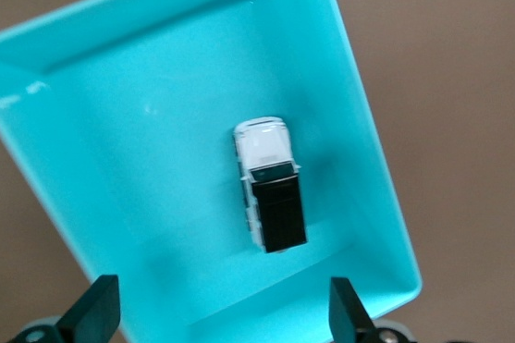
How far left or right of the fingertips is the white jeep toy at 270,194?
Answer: 3.0 cm right
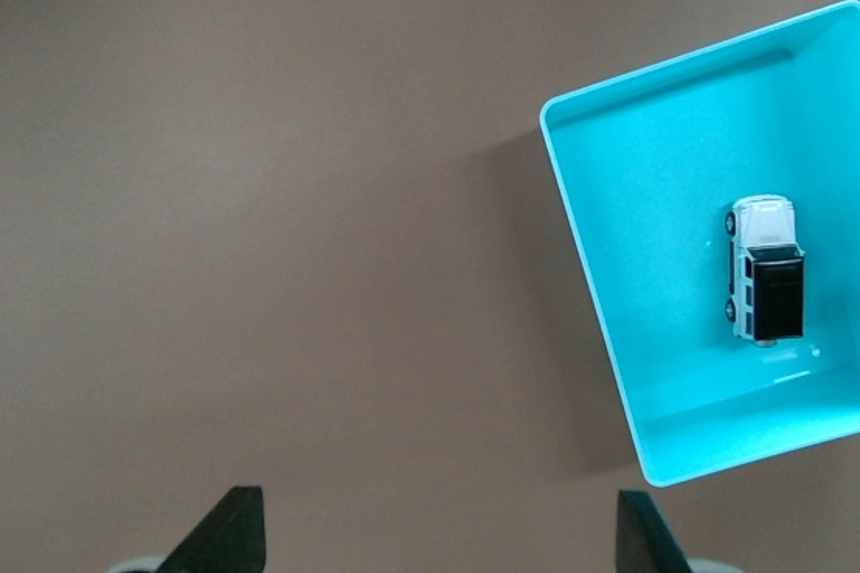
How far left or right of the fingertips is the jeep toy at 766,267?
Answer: 25.1 cm right
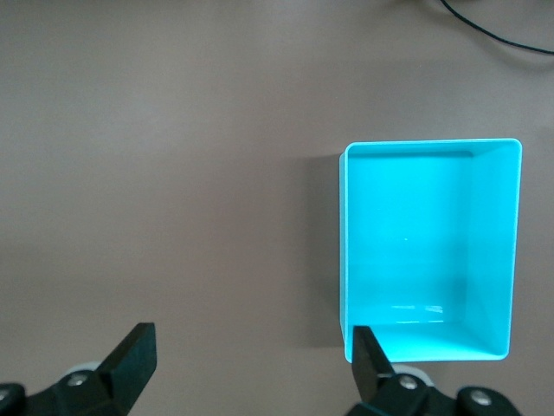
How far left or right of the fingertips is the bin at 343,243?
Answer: 11.6 cm right
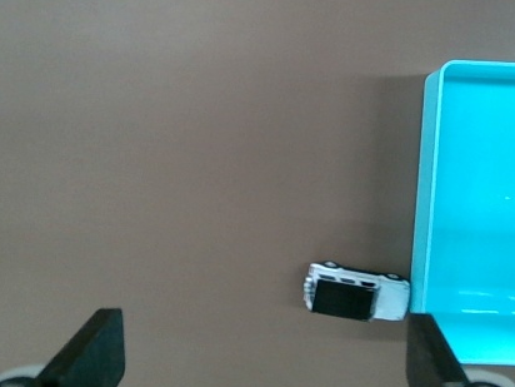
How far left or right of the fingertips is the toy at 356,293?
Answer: 7.9 cm right
